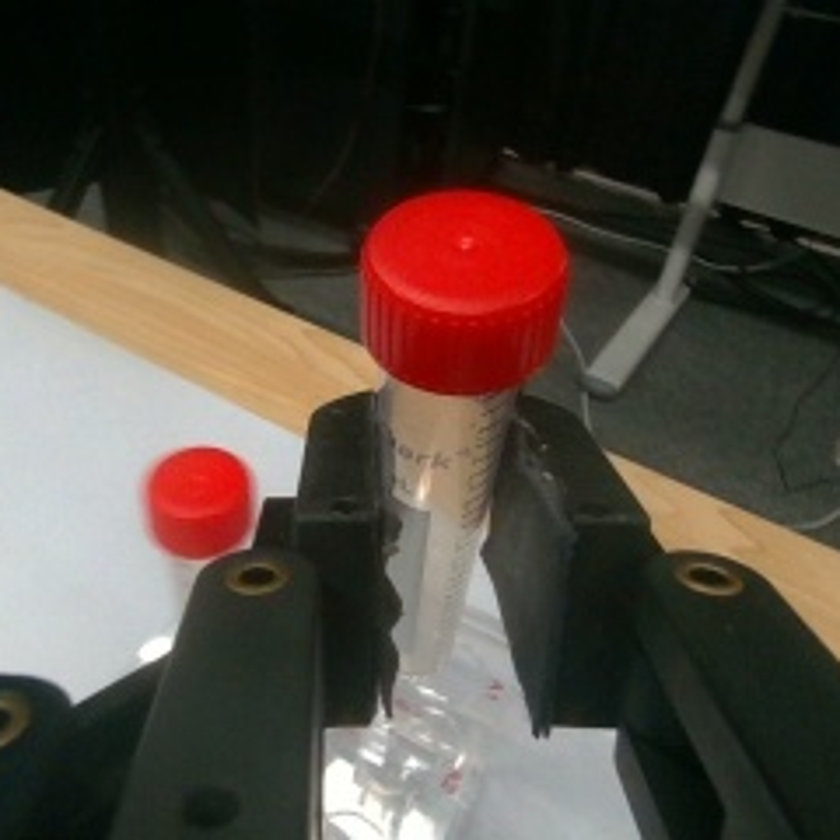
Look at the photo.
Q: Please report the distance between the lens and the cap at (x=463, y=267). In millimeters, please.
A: 61
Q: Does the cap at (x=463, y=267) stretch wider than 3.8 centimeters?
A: Nope.
